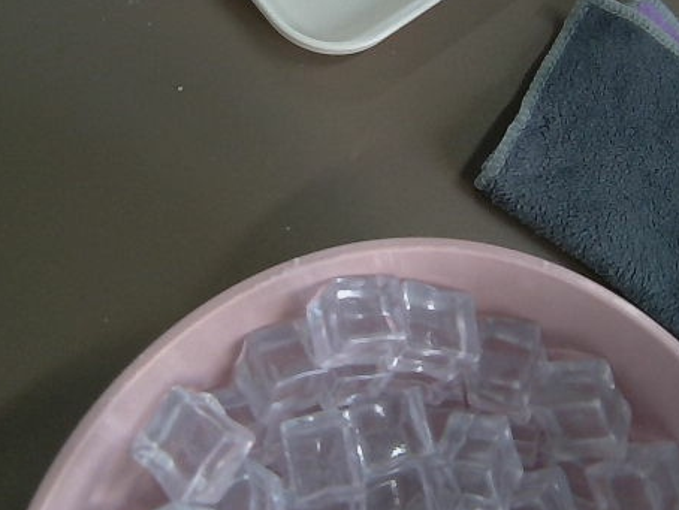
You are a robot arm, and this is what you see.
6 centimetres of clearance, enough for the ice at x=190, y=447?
Yes
